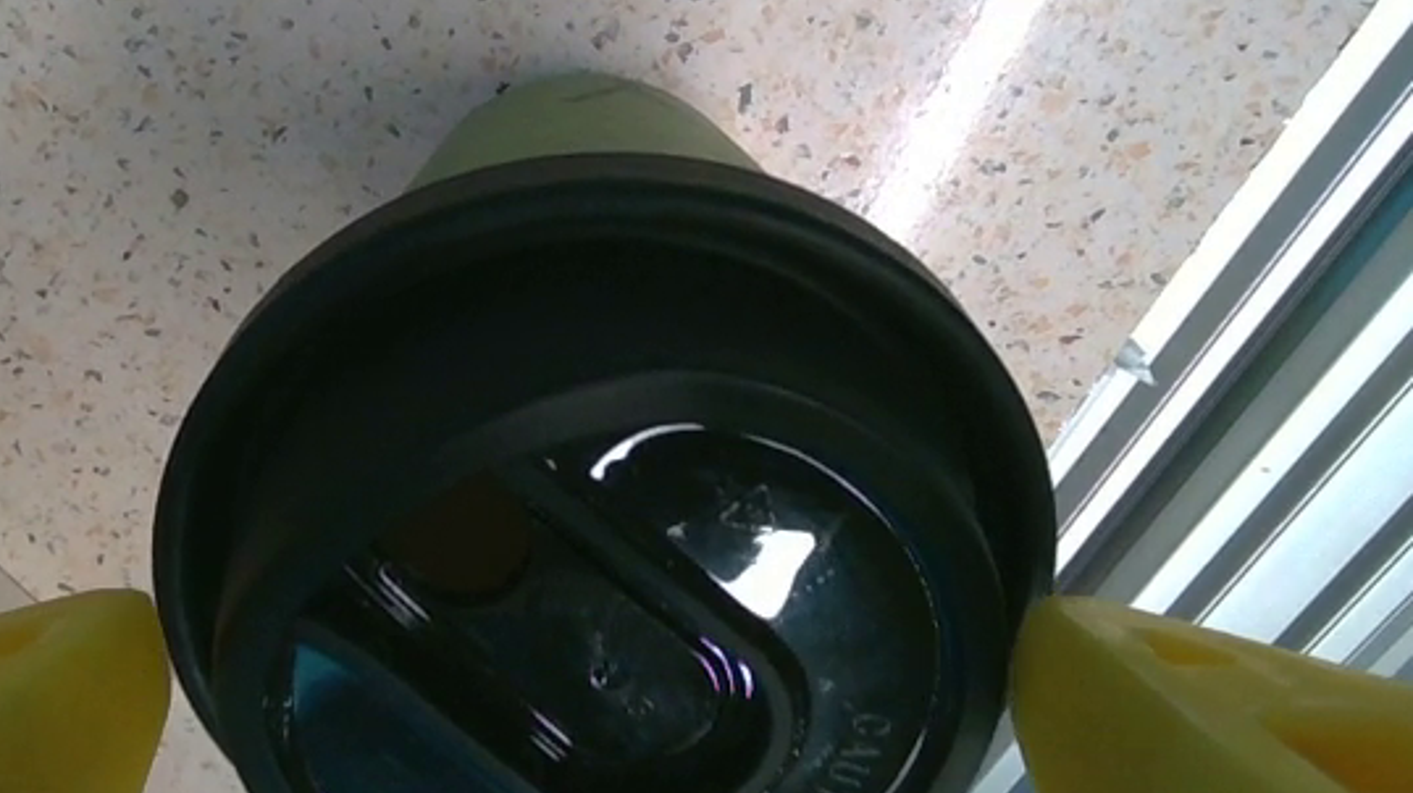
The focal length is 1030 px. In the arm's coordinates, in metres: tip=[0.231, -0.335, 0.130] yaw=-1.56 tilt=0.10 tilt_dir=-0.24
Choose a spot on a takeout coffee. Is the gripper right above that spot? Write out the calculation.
Takeout coffee: at (613, 560)
Going straight down, the gripper lands at: (586, 644)
Error right in the picture ≈ 0.002 m
Error up in the picture ≈ 0.013 m
Picture right, in the arm's axes = (cos(yaw), sin(yaw)) = (cos(-1.56), sin(-1.56)) = (0.011, -1.000)
Picture up, in the arm's axes = (-sin(yaw), cos(yaw)) = (1.000, 0.011)
Move = error right × picture right + error up × picture up = 0.002 × (0.011, -1.000) + 0.013 × (1.000, 0.011) = (0.013, -0.002) m
New position = tip + move = (0.231, -0.335) + (0.013, -0.002) = (0.244, -0.337) m
Distance to move = √(0.013² + (-0.002)²) = 0.013 m
Lined up (within 0.02 m)? 0.013 < 0.02, so yes
